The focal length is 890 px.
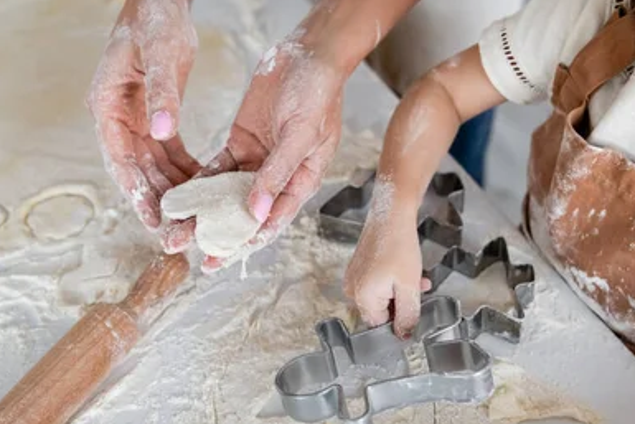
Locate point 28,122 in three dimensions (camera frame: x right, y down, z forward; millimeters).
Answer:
(-349, -108, 1111)

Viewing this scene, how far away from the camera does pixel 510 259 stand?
88 centimetres

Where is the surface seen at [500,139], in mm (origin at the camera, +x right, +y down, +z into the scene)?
(426, -169, 2051)

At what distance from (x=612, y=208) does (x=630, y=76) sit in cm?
13

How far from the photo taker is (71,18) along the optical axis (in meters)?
1.26

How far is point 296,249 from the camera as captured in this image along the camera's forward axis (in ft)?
3.04

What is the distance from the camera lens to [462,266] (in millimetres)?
869

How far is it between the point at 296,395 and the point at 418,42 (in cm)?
68

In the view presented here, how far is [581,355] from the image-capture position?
79 centimetres

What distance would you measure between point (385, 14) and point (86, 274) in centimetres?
43

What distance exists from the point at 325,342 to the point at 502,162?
1.31 meters

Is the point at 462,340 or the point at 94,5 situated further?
the point at 94,5

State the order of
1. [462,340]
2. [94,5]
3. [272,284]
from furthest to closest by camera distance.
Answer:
1. [94,5]
2. [272,284]
3. [462,340]

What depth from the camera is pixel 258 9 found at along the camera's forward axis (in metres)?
1.22

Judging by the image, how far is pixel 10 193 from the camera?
1029mm

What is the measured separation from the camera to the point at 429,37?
1.25 meters

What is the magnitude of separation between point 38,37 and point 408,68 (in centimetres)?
51

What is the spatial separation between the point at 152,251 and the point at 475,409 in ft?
1.25

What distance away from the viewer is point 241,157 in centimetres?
96

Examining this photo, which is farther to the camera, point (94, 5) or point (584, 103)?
point (94, 5)

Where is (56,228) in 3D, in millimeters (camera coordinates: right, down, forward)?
(-281, 18, 984)

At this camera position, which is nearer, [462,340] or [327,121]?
[462,340]

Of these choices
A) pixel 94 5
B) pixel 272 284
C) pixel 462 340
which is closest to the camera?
pixel 462 340
